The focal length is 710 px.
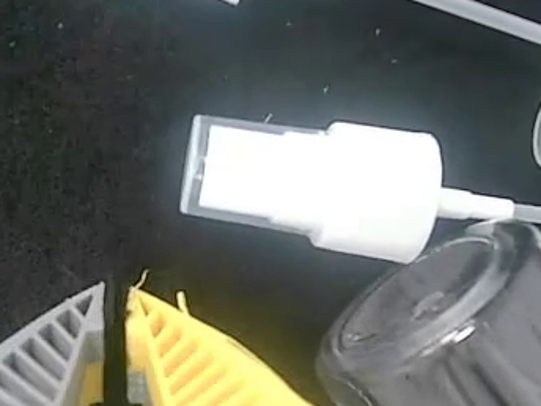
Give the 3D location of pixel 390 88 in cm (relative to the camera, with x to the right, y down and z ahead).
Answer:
(2.3, -2.2, 14.3)

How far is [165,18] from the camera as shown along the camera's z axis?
0.136 m

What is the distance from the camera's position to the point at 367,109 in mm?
142

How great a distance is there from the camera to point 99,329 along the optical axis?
0.368 feet

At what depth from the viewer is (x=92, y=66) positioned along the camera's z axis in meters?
0.133

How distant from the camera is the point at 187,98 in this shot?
0.136m

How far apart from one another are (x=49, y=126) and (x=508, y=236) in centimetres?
8.2

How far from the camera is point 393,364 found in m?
0.110

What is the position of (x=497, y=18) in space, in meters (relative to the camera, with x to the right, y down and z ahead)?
(0.044, -0.036, 0.147)

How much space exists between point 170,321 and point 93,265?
2.5 centimetres

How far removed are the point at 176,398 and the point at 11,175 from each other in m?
0.057

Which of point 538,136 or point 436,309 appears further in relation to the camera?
point 538,136

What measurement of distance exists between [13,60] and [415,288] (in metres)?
0.083

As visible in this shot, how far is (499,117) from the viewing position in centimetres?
14.8

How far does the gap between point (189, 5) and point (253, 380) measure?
0.243 feet

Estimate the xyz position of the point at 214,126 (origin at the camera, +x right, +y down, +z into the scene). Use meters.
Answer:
(-0.009, -0.013, 0.120)

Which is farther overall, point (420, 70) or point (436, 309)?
point (420, 70)

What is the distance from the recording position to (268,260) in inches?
5.42

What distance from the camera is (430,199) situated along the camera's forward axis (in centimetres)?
11.6

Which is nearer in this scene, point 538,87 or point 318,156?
point 318,156
